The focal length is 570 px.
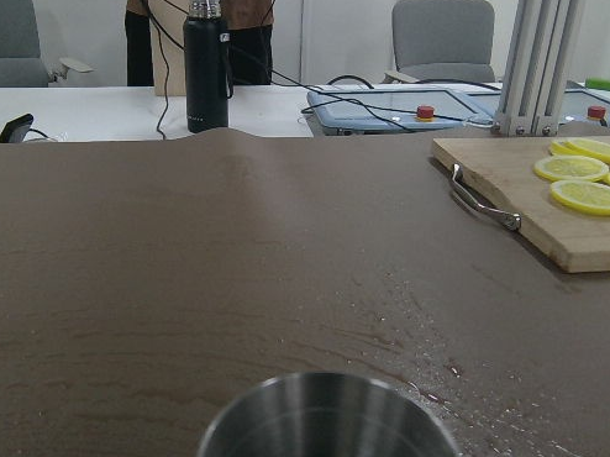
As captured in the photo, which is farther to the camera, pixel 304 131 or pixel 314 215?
pixel 304 131

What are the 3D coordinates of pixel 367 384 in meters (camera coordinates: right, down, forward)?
(0.016, 0.041, 0.152)

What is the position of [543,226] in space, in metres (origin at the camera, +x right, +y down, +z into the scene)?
(0.172, -0.002, 0.420)

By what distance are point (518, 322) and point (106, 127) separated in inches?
32.34

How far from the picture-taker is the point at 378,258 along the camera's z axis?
40.3cm

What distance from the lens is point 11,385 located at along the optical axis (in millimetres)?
277

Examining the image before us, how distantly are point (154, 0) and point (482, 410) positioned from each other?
103.8 centimetres

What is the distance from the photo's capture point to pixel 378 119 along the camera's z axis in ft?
3.184

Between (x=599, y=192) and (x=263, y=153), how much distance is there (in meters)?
0.304

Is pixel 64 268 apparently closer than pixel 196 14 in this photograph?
Yes

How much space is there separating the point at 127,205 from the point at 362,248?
0.194 m

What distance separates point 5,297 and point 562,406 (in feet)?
1.027

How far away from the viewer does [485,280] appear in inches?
15.16

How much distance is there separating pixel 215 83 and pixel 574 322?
2.367 ft

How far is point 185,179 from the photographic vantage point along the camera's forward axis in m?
0.515

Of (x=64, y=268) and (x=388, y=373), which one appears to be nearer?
(x=388, y=373)

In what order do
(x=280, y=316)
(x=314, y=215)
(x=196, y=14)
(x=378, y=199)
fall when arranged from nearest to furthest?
1. (x=280, y=316)
2. (x=314, y=215)
3. (x=378, y=199)
4. (x=196, y=14)

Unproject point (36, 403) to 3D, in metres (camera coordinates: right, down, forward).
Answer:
(-0.126, 0.082, 0.269)

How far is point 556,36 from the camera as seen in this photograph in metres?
0.607

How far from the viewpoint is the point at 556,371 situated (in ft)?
1.011

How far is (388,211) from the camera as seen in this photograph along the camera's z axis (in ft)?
1.549

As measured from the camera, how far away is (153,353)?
30.4 centimetres

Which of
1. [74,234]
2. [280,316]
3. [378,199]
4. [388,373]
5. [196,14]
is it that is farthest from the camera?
[196,14]
